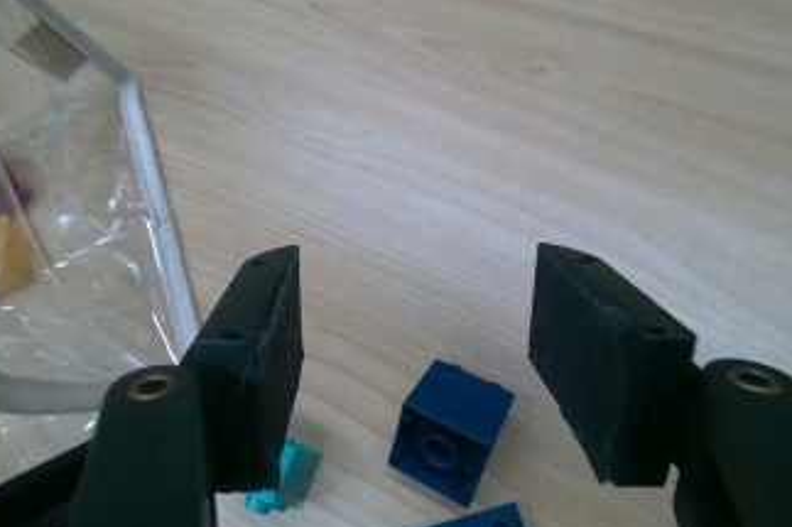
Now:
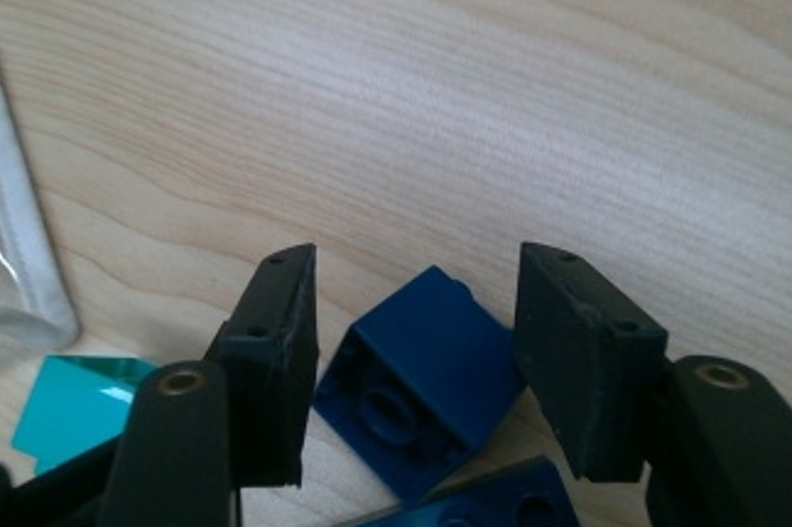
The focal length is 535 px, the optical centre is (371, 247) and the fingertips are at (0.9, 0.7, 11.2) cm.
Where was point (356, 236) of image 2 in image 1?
[401, 352]
